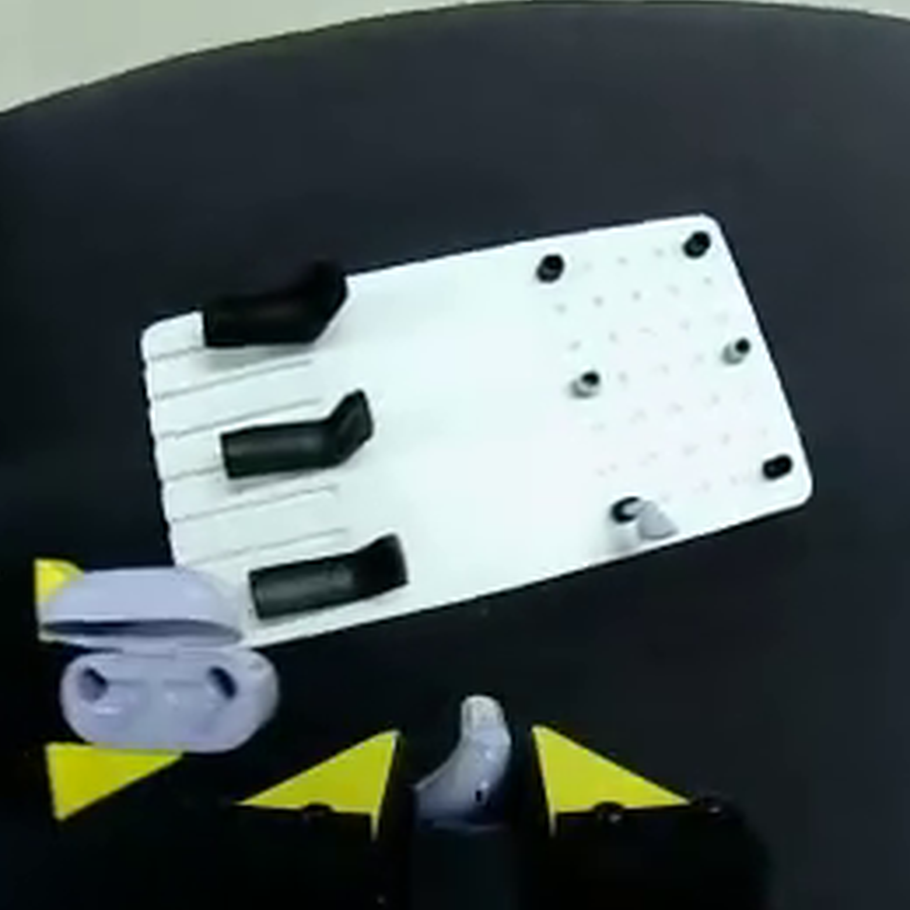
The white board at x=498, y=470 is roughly 160 mm across.
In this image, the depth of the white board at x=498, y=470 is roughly 327 mm.
